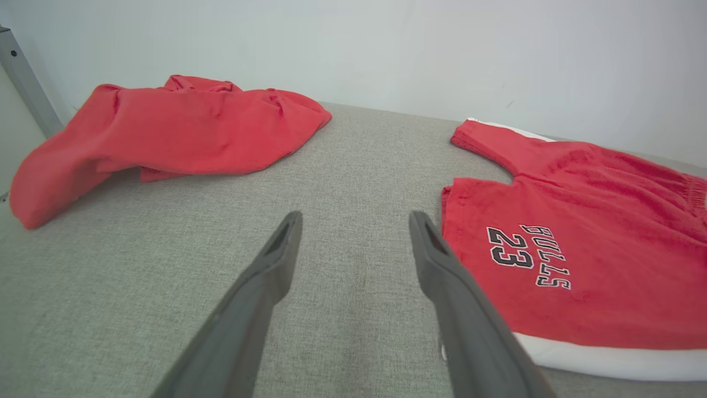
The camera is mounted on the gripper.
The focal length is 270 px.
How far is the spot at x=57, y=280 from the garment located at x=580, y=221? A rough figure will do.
40 centimetres
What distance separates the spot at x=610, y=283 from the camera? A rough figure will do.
19 centimetres
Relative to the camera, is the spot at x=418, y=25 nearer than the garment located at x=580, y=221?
no
